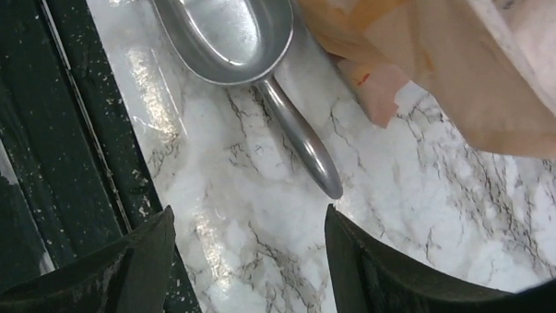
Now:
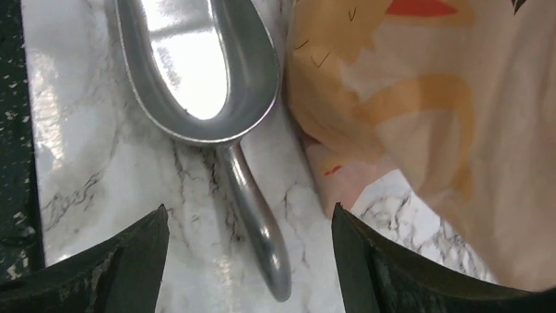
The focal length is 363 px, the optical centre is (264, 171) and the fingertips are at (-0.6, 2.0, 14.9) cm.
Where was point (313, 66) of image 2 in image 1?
out of view
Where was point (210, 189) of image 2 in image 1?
[265, 121]
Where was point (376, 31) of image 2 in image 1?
out of view
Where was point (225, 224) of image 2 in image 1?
[283, 147]
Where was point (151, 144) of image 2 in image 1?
[210, 96]
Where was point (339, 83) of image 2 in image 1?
[326, 3]
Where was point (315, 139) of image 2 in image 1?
[338, 55]
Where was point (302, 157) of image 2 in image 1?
[339, 73]
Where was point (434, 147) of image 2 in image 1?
[411, 37]
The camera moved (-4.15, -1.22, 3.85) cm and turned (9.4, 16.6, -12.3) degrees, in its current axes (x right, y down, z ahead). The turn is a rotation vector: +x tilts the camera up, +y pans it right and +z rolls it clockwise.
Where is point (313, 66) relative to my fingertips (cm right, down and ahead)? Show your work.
Match in image 1: out of view, so can't triangulate
Depth ~ 16.8 cm
Right of the camera = (x - centre x) * depth / focal length = (313 - 264) * 16.8 / 363 = 2.3 cm
Down from the camera = (y - centre y) * depth / focal length = (66 - 171) * 16.8 / 363 = -4.9 cm
From the fingertips = (right, down, depth) - fingertips = (2.3, -4.9, 16.8) - (-0.6, 2.0, 14.9) = (2.9, -6.9, 1.9) cm
Between the fingers? no
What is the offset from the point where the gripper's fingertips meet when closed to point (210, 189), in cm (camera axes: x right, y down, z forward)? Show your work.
Match in image 1: (265, 121)
Lens distortion: small
With the camera's turn undone = (265, 121) rotated by (-9.4, -16.6, 12.3) degrees = (163, 170)
Parallax in x = 163 - 210 = -47 px
Pixels from centre = 163 - 264 = -101 px
Depth = (focal length * move right - pixels from centre * move ahead) / parallax = (363 * (-4.15) - (-101) * 3.85) / (-47) = (-1506.45 - (-388.85)) / (-47) = -1117.6 / (-47) = 23.8 cm
Right of the camera = (x - centre x) * depth / focal length = (210 - 264) * 23.8 / 363 = -3.5 cm
Down from the camera = (y - centre y) * depth / focal length = (189 - 171) * 23.8 / 363 = 1.2 cm
From the fingertips = (right, down, depth) - fingertips = (-3.5, 1.2, 23.8) - (-0.6, 2.0, 14.9) = (-2.9, -0.8, 8.9) cm
Between the fingers? no
